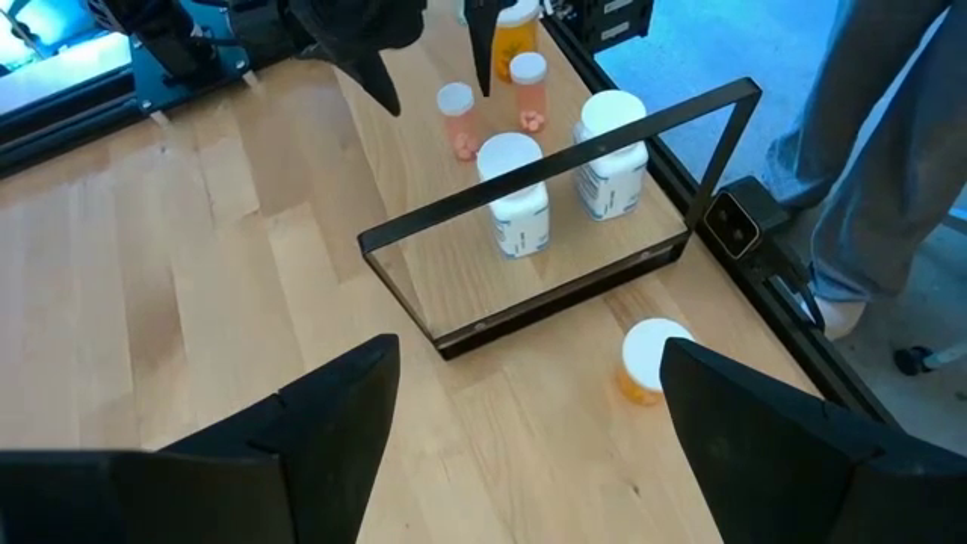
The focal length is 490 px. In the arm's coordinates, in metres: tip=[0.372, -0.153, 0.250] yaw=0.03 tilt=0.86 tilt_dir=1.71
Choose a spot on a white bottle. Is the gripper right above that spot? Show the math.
White bottle: pixel (511, 150)
Spot straight below the gripper: (552, 486)
Offset right in the image ≈ -0.011 m
Offset up in the image ≈ 0.174 m
Image right, in the arm's axes = (cos(yaw), sin(yaw)) = (cos(0.03), sin(0.03)) = (1.000, 0.030)
Image up, in the arm's axes = (-sin(yaw), cos(yaw)) = (-0.030, 1.000)
Move = offset right × image right + offset up × image up = -0.011 × (1.000, 0.030) + 0.174 × (-0.030, 1.000) = (-0.016, 0.174) m
Target = tip + move = (0.372, -0.153) + (-0.016, 0.174) = (0.356, 0.021) m
Distance to move = √((-0.016)² + 0.174²) = 0.175 m
Lined up (within 0.02 m)? 0.175 ≥ 0.02, so no
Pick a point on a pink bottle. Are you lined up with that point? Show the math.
Pink bottle: pixel (455, 97)
Spot straight below the gripper: (552, 486)
Offset right in the image ≈ -0.052 m
Offset up in the image ≈ 0.247 m
Image right, in the arm's axes = (cos(yaw), sin(yaw)) = (cos(0.03), sin(0.03)) = (1.000, 0.030)
Image up, in the arm's axes = (-sin(yaw), cos(yaw)) = (-0.030, 1.000)
Move = offset right × image right + offset up × image up = -0.052 × (1.000, 0.030) + 0.247 × (-0.030, 1.000) = (-0.059, 0.245) m
Target = tip + move = (0.372, -0.153) + (-0.059, 0.245) = (0.313, 0.092) m
Distance to move = √((-0.059)² + 0.245²) = 0.252 m
Lined up (within 0.02 m)? 0.252 ≥ 0.02, so no
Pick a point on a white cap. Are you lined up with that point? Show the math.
White cap: pixel (529, 65)
Spot straight below the gripper: (552, 486)
Offset right in the image ≈ 0.003 m
Offset up in the image ≈ 0.271 m
Image right, in the arm's axes = (cos(yaw), sin(yaw)) = (cos(0.03), sin(0.03)) = (1.000, 0.030)
Image up, in the arm's axes = (-sin(yaw), cos(yaw)) = (-0.030, 1.000)
Move = offset right × image right + offset up × image up = 0.003 × (1.000, 0.030) + 0.271 × (-0.030, 1.000) = (-0.005, 0.271) m
Target = tip + move = (0.372, -0.153) + (-0.005, 0.271) = (0.367, 0.118) m
Distance to move = √((-0.005)² + 0.271²) = 0.271 m
Lined up (within 0.02 m)? 0.271 ≥ 0.02, so no
